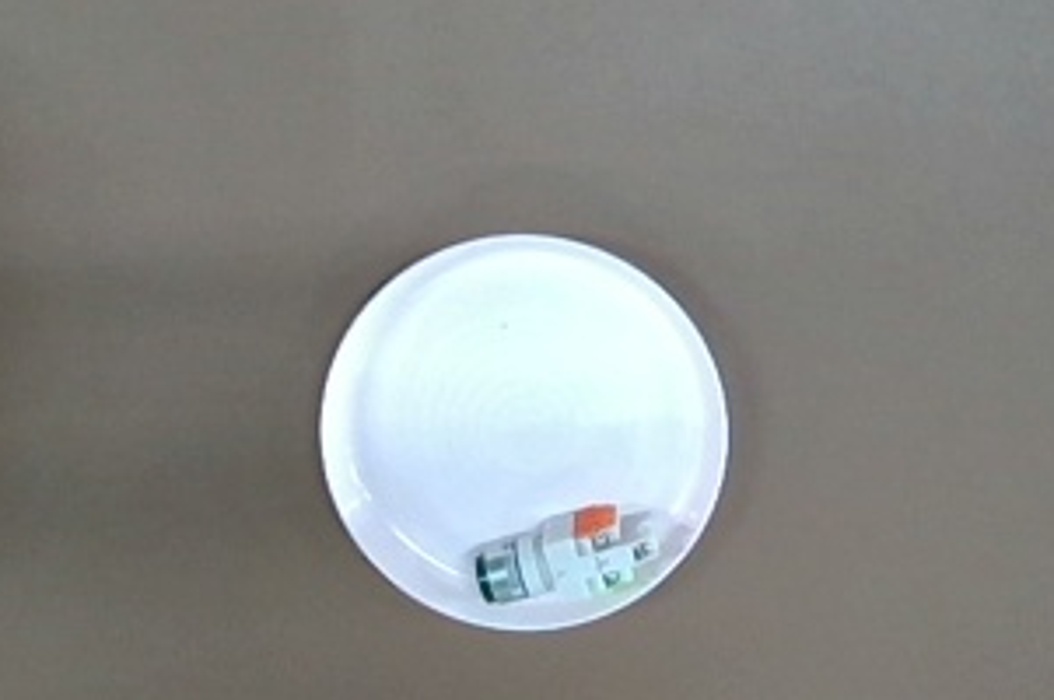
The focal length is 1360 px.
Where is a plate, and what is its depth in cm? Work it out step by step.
Position in the image: (516, 386)
Endpoints: (323, 432), (726, 432)
Apparent size = 726 − 323 = 403 px
True size ≈ 18.4 cm
Distance = focal length × true size ÷ apparent size = 1360 × 18.4 ÷ 403 = 62.1 cm
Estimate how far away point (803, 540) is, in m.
0.640
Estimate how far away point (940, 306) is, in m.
0.621
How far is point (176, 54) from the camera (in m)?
0.610
